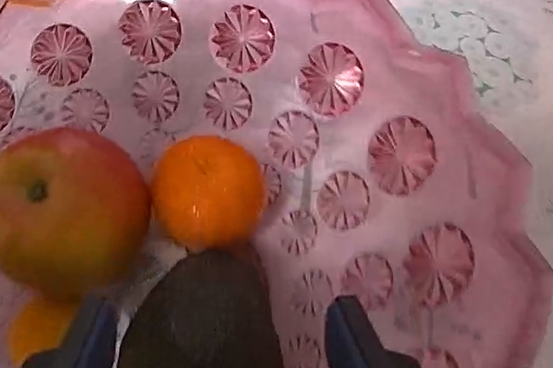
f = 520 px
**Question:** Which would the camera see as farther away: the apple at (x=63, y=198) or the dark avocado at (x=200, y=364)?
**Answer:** The apple.

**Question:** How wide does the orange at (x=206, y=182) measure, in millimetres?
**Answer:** 43 millimetres.

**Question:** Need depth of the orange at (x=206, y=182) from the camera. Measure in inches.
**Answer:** 7.5 inches.

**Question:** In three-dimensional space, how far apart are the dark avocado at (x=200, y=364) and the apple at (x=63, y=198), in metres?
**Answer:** 0.076 metres.

